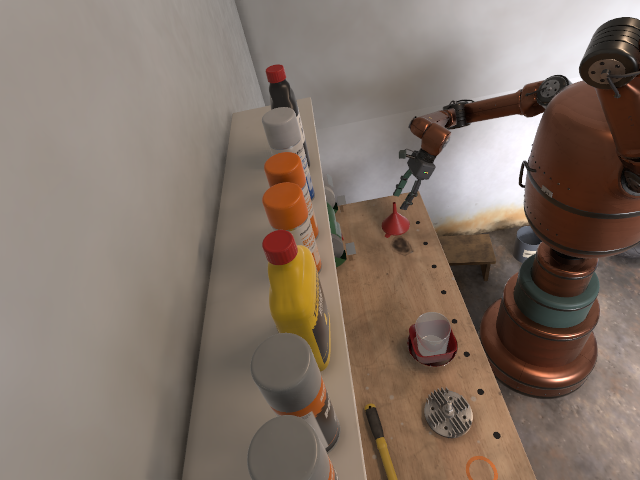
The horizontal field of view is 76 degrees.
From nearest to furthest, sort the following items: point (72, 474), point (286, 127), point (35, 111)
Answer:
1. point (72, 474)
2. point (35, 111)
3. point (286, 127)

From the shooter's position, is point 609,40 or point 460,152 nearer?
point 609,40

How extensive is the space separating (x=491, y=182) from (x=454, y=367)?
1.528m

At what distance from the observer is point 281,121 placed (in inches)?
29.06

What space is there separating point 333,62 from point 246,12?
42.4 centimetres

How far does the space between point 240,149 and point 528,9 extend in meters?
1.512

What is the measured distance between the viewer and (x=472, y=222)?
266.3cm

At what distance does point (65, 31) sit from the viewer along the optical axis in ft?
1.536

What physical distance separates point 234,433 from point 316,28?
1673mm

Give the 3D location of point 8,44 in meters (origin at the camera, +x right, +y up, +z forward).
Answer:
(-0.285, 0.179, 0.376)

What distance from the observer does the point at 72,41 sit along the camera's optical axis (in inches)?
18.83

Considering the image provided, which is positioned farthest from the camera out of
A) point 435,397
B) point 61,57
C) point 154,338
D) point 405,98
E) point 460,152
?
point 460,152

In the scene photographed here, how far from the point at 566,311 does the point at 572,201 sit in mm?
610

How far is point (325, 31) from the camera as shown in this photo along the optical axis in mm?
1768

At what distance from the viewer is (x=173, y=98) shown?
77.1cm

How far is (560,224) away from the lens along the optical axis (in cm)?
129.4

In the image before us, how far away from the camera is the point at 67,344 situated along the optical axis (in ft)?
1.250

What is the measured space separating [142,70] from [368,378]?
3.351ft

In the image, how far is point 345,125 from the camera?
209.3 centimetres

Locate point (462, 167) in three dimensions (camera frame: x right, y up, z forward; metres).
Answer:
(0.812, 0.413, 2.343)

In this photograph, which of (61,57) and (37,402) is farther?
(61,57)

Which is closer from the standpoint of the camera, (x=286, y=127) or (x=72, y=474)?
(x=72, y=474)

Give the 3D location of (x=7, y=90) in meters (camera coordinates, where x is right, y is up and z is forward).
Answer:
(-0.277, 0.133, 0.365)
